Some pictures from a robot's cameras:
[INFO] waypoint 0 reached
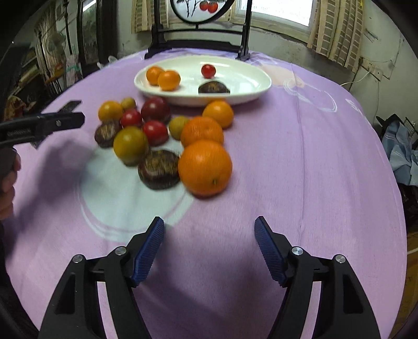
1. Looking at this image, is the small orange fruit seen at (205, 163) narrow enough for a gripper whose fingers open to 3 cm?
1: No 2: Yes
1
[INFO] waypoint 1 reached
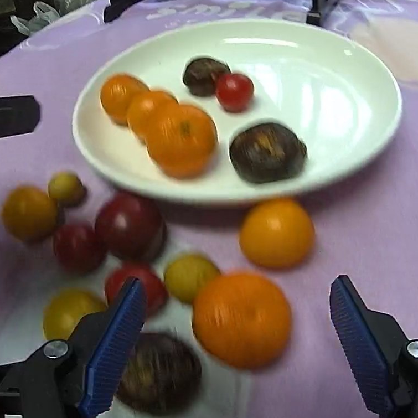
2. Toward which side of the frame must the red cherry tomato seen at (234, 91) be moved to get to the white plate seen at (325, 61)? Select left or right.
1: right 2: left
1
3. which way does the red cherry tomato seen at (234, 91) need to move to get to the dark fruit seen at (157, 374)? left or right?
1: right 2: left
2
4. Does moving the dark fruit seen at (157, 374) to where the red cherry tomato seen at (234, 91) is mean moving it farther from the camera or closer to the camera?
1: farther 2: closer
1
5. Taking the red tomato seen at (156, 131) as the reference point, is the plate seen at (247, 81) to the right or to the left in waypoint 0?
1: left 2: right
2
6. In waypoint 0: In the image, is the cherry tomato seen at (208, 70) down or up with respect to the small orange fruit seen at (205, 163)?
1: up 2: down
1
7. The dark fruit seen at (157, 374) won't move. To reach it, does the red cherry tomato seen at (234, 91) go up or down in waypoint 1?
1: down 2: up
1
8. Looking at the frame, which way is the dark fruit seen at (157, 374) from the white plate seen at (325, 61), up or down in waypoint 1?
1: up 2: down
2
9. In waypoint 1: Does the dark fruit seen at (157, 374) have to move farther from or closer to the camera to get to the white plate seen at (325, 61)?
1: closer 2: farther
2
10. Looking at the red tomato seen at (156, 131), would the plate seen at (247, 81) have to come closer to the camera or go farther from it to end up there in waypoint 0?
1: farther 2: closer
2
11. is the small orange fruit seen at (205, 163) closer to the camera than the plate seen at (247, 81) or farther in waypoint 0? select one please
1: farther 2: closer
2
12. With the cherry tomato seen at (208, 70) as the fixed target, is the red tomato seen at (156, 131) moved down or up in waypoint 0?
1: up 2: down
1
